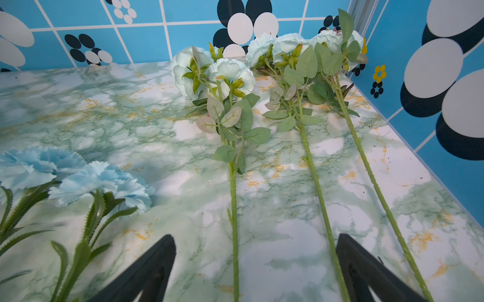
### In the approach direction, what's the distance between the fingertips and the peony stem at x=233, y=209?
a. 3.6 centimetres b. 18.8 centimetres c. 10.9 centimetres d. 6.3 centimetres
d.

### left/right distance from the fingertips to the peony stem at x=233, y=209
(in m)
0.019 metres to the left.

